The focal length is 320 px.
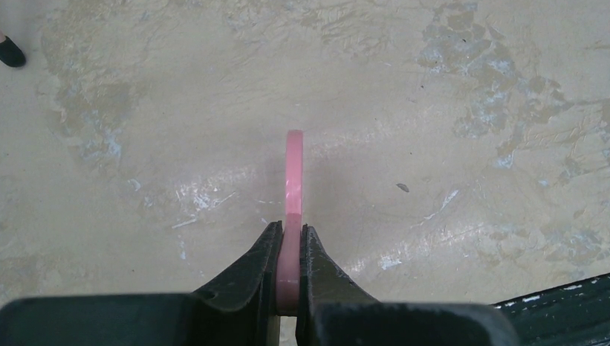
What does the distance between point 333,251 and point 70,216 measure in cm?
27.1

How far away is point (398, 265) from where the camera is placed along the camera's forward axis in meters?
0.326

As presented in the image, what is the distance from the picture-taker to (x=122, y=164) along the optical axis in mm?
329

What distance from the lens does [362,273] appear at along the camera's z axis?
0.326m

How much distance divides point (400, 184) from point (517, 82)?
167mm

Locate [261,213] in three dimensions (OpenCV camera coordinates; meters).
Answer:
(-0.044, 0.042, 0.328)

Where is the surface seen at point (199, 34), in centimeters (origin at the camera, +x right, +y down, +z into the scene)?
(-11.0, -14.4, 33.5)

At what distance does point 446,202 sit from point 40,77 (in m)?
0.440

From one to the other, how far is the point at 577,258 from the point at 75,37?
575 millimetres

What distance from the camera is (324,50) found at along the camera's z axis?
0.335 metres

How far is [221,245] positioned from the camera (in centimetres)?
32.6

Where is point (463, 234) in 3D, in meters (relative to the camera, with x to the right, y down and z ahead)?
(0.165, 0.064, 0.328)

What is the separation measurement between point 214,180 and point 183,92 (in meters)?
0.096

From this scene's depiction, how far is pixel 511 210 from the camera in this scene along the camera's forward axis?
329 mm

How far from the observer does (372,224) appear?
328 millimetres

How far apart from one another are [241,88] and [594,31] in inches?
15.07

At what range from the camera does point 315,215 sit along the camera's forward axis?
32.8 centimetres

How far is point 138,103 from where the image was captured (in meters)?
0.331
